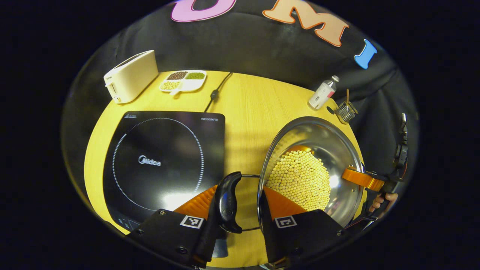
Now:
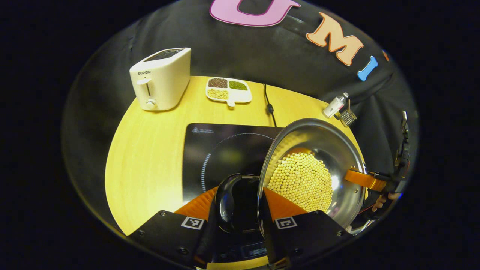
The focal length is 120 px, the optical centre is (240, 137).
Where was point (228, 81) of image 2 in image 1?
[189, 72]
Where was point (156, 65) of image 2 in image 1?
[117, 70]
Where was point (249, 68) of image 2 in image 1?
[212, 58]
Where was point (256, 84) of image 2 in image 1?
[219, 72]
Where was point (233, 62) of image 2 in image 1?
[196, 54]
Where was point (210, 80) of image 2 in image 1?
[172, 74]
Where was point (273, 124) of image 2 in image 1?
[210, 110]
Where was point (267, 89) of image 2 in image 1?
[231, 77]
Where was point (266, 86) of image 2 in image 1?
[232, 74]
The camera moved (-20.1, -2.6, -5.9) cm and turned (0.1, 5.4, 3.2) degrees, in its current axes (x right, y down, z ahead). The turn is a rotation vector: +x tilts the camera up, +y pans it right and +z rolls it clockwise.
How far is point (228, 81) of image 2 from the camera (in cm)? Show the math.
In image 1: (189, 72)
Lens distortion: too large to triangulate
Depth ~ 40.4 cm
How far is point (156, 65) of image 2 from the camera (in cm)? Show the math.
In image 1: (117, 70)
Lens distortion: too large to triangulate
Depth ~ 15.1 cm
